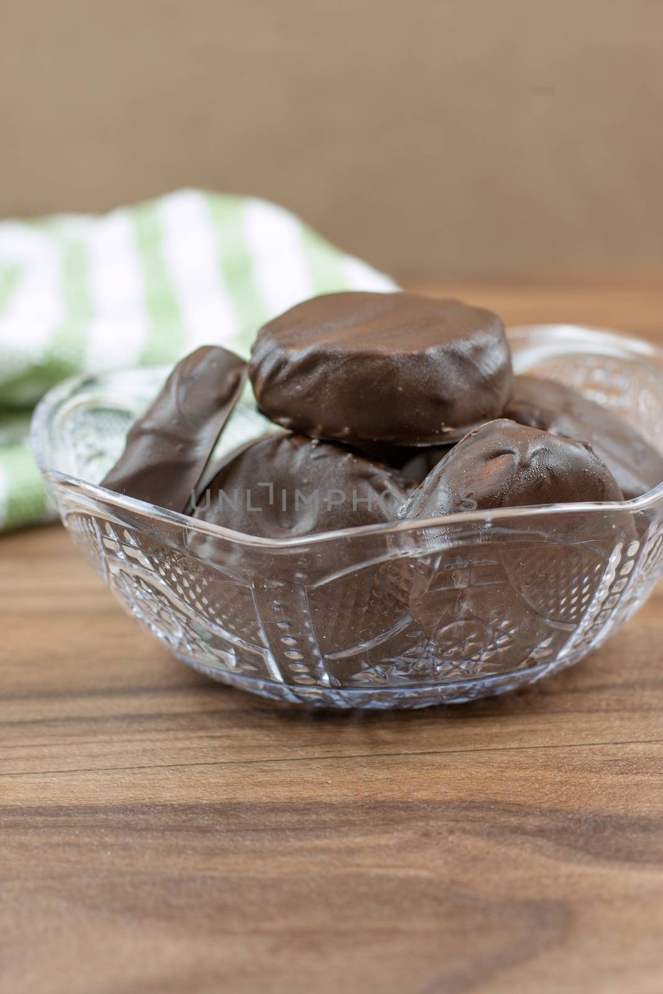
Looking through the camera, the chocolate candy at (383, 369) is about 12 in away.
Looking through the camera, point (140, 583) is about 12 in away.
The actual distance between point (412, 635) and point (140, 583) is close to 2 in.
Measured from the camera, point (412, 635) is 12 in away.
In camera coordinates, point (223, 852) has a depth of 11 in.
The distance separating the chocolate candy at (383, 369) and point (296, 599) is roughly 2 in.
